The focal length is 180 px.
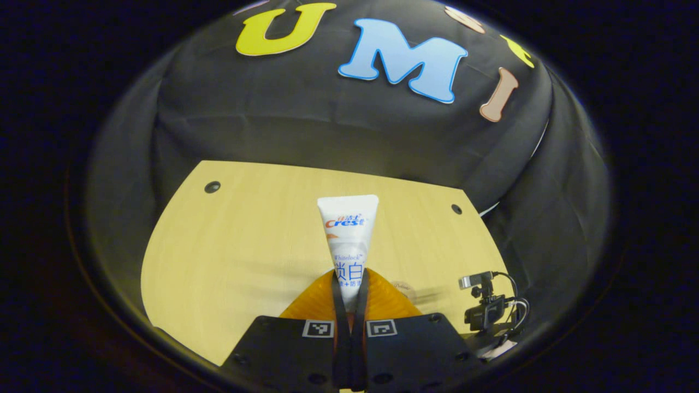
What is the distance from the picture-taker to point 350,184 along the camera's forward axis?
0.649m

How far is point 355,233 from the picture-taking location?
110mm

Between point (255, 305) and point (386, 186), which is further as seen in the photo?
point (386, 186)

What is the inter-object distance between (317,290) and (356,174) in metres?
0.631

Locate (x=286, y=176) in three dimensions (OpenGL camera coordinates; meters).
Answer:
(-0.238, 0.096, -0.617)

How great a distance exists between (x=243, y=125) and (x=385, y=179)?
2.102 feet

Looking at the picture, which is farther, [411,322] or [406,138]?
[406,138]

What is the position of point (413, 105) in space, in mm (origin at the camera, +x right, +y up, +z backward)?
(232, 387, -516)

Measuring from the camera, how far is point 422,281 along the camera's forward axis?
0.391 m

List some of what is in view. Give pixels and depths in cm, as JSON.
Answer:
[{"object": "toothpaste", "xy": [348, 240], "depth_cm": 11.0}]

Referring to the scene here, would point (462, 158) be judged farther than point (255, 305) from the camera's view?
Yes

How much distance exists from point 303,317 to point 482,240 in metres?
0.745

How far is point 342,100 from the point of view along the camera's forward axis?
504 mm

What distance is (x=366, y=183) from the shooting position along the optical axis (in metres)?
0.675

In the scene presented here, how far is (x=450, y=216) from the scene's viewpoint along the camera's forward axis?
61.9 cm

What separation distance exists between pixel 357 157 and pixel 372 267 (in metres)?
0.470

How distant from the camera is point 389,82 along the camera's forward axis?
17.94 inches

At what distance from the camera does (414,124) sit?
0.576 meters
